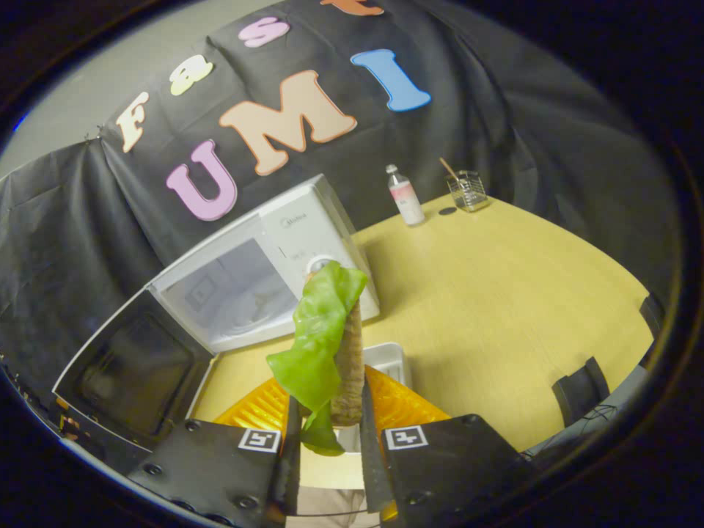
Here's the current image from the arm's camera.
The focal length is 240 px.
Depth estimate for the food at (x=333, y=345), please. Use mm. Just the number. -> 103
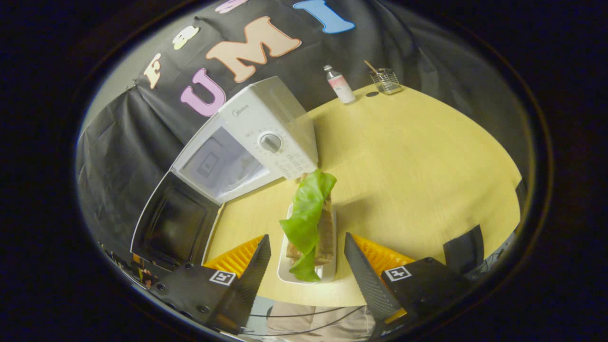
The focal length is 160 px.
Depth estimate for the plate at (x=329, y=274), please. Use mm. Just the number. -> 150
